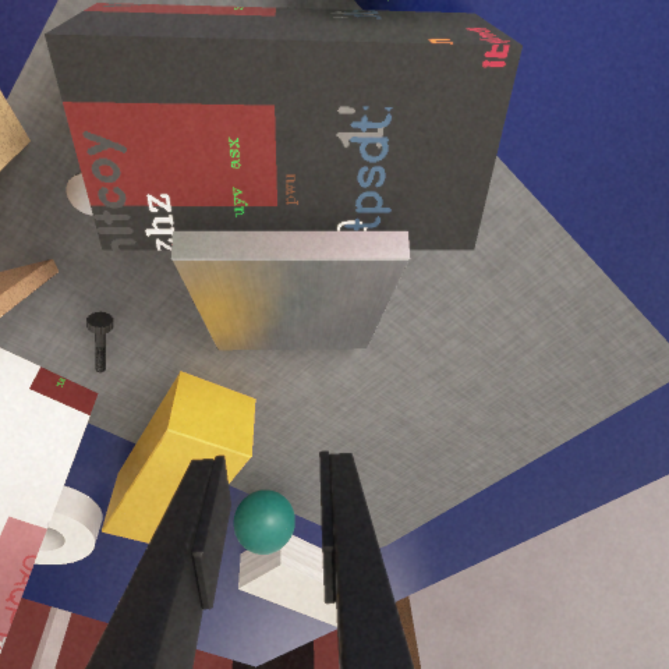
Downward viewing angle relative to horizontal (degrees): 50
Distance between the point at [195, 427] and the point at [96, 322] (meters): 0.07
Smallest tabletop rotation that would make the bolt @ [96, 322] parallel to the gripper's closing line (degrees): 75
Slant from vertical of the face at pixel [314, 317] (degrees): 57
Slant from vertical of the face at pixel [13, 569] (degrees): 0
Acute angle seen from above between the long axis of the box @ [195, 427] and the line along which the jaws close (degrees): 57
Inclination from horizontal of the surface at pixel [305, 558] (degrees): 90
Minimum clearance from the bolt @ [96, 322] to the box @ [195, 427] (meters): 0.03
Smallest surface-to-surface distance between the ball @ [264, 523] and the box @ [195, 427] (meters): 0.03
